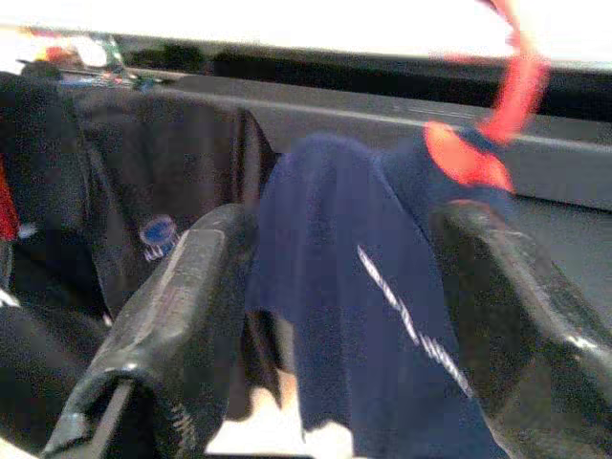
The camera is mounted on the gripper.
1. Depth estimate for pixel (564, 289), please. Report lengths in cm. Just the number.
6.1
2. Depth estimate for pixel (251, 246), please. Report lengths in cm. Just the number.
8.7
3. Depth estimate for pixel (513, 441), please. Report lengths in cm. Just the number.
6.6
